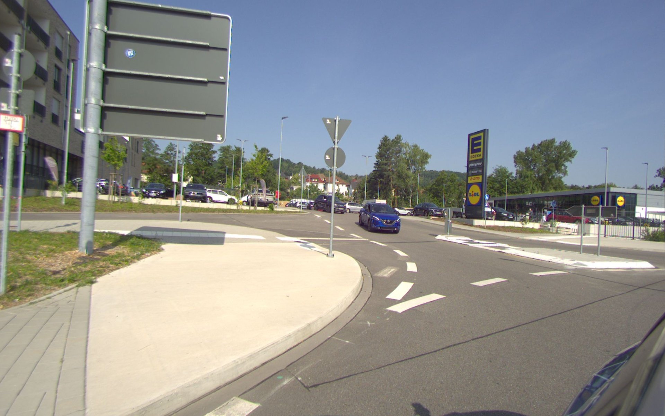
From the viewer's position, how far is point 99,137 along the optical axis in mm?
7541

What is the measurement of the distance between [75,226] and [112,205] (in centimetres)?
1197

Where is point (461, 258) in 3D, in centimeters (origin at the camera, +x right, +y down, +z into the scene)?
(442, 172, 1137)

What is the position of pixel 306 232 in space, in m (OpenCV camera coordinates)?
(-1.08, 1.35, 17.07)

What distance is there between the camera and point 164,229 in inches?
507

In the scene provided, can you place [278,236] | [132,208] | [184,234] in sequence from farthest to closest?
[132,208] > [278,236] > [184,234]

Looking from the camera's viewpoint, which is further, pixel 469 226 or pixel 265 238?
pixel 469 226

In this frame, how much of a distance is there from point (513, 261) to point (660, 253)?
10.3 metres

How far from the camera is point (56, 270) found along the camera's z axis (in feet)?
18.9

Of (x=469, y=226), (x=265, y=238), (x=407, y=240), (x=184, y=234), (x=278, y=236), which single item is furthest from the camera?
(x=469, y=226)

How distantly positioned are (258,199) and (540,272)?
963 inches

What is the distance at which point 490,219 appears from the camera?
97.8ft

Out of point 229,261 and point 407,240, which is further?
point 407,240

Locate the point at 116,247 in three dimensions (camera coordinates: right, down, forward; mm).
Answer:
(-5459, 1068, 8855)

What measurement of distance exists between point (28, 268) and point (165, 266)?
84.5 inches

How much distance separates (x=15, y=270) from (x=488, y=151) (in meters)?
32.2

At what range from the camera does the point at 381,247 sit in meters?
13.4

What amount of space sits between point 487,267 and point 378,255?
3.18m

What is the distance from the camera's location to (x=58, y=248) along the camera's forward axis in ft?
24.2

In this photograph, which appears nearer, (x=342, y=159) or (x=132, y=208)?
(x=342, y=159)

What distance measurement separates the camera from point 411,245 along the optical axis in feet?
47.3

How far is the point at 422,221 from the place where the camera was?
3076 cm

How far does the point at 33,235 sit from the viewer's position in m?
8.54
